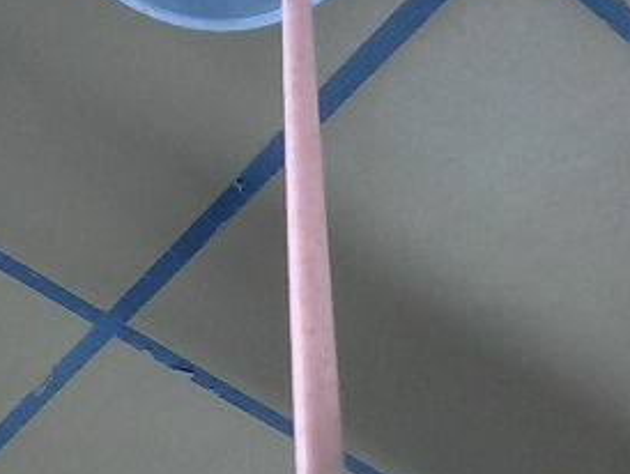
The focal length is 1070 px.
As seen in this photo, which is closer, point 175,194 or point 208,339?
point 175,194

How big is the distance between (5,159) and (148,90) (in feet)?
0.224

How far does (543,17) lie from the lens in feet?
1.166

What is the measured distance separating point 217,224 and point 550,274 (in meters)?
0.133

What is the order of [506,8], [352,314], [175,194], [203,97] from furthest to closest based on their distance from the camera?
[352,314], [175,194], [203,97], [506,8]

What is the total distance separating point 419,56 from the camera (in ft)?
1.206

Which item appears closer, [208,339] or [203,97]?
[203,97]

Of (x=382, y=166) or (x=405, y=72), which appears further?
(x=382, y=166)

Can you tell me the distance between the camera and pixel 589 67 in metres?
0.366

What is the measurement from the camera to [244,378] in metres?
0.480

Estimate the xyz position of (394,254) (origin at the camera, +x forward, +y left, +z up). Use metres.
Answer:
(0.425, -0.031, -0.007)

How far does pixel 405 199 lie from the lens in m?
0.408

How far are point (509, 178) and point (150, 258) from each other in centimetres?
14.7

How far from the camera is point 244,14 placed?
0.243m

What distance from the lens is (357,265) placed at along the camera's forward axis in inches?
16.98

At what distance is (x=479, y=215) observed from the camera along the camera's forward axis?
411mm

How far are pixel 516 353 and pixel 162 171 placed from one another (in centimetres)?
16.9

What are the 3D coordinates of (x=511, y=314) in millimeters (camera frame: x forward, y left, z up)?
(443, -80, -32)

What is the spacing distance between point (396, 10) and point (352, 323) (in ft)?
0.481

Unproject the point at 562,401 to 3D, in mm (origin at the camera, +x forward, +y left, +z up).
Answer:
(475, -108, -72)

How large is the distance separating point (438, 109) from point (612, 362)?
0.148 metres

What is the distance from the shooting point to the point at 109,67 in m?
0.378

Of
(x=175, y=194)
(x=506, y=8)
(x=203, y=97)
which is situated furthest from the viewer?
(x=175, y=194)
